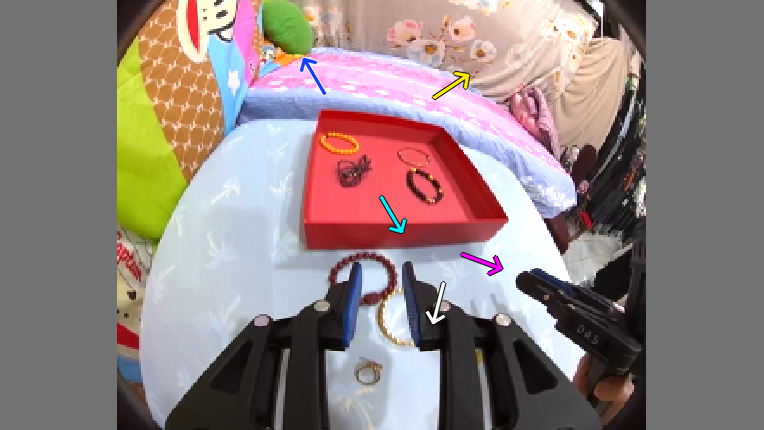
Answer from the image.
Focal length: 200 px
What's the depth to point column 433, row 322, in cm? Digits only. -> 7.1
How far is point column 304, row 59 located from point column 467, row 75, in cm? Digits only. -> 94.3
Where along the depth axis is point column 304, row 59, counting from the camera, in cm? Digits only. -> 60.3
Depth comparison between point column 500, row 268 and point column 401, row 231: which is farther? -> point column 500, row 268
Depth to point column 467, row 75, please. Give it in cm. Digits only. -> 96.0
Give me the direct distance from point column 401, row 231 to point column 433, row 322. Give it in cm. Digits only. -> 12.3
